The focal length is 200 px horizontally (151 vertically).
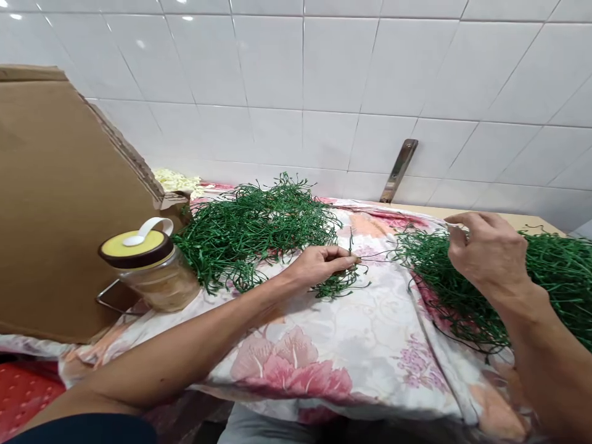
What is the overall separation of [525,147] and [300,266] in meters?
0.696

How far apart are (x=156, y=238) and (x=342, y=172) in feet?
1.753

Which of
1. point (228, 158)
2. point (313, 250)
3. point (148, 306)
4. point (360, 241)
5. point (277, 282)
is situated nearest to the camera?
point (277, 282)

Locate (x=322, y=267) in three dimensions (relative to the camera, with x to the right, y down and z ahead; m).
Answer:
(0.039, 0.086, 0.285)

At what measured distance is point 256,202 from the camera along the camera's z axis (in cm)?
48.7

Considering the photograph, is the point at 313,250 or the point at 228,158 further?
the point at 228,158

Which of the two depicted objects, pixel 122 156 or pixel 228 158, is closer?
pixel 122 156

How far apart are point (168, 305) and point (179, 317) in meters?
0.030

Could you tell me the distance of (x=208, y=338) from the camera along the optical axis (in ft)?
0.833

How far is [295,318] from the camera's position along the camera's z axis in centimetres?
32.8

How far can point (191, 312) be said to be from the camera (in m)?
0.345

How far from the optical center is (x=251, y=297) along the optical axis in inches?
10.80

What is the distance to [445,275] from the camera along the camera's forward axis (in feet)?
1.163

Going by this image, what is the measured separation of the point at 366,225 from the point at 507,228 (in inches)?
12.47

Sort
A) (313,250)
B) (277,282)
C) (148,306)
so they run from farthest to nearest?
(148,306)
(313,250)
(277,282)

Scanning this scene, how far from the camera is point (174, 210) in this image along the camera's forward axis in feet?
1.422

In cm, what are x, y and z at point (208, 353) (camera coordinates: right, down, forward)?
(-10.4, 21.0, 25.5)

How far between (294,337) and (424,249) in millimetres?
356

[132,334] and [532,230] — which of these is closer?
[132,334]

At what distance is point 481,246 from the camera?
22.0 cm

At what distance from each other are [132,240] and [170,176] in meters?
0.593

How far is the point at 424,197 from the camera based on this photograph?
0.628m

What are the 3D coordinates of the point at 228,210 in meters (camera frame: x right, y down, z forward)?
(-0.149, -0.034, 0.465)
